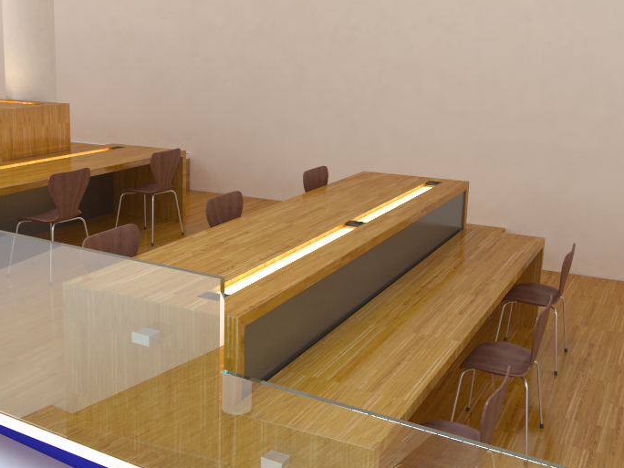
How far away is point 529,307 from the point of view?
5469mm

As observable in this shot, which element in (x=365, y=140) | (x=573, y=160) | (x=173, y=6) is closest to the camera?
(x=573, y=160)

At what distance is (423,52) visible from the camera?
6930mm

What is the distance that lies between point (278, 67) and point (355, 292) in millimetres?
4171

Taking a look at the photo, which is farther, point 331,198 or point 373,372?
point 331,198

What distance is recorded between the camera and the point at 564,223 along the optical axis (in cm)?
675

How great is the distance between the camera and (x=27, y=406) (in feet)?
10.4

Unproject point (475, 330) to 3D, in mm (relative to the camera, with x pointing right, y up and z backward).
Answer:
(731, -432, -3715)

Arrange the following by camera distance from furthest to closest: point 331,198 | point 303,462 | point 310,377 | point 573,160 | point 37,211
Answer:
point 573,160 → point 37,211 → point 331,198 → point 310,377 → point 303,462

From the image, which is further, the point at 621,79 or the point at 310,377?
the point at 621,79

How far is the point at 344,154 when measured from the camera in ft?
24.3

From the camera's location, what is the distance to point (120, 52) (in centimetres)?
821

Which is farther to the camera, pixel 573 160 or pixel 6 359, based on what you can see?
pixel 573 160

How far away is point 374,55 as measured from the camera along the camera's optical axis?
280 inches

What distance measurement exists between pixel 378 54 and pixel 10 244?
15.4ft

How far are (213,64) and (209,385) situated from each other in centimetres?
557

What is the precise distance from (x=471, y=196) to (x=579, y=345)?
2.10m

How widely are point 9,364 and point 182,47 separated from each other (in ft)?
17.3

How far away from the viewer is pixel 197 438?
2.76 meters

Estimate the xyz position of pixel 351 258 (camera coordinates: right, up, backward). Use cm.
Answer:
(18, -11, -366)

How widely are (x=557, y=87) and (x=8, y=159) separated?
4305 mm

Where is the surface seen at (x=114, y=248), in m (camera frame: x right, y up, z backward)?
(-0.87, -0.06, -3.51)

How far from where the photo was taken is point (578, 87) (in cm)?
649
